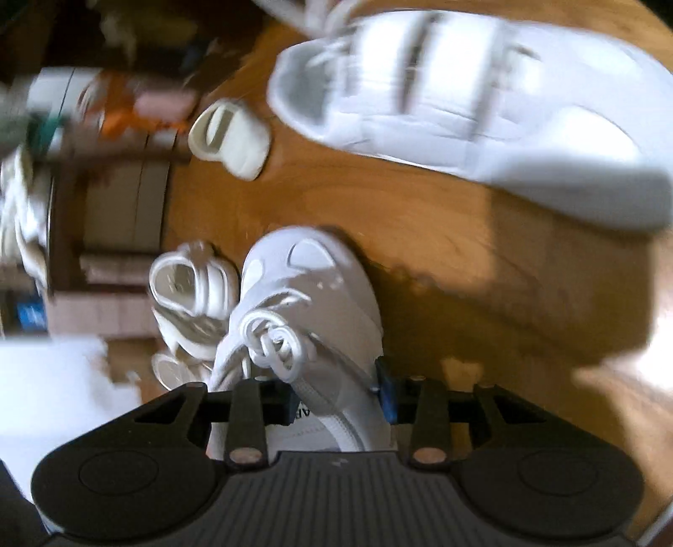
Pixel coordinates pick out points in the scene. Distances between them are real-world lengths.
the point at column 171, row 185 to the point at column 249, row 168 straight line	81.2 centimeters
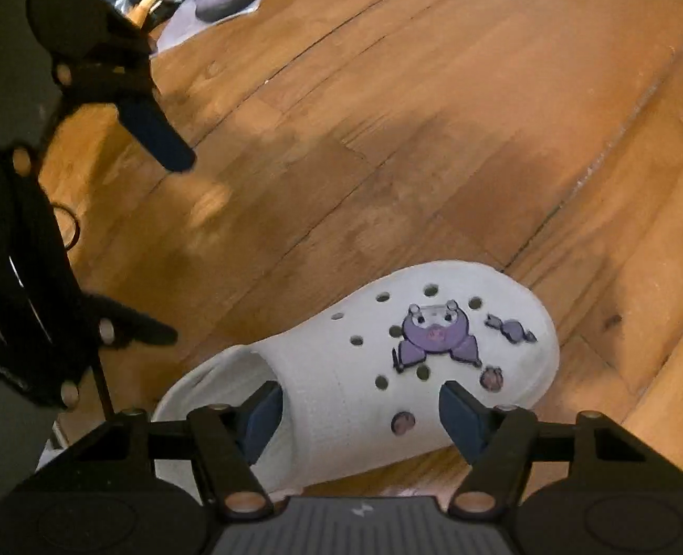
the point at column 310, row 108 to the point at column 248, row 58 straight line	16.5 centimeters
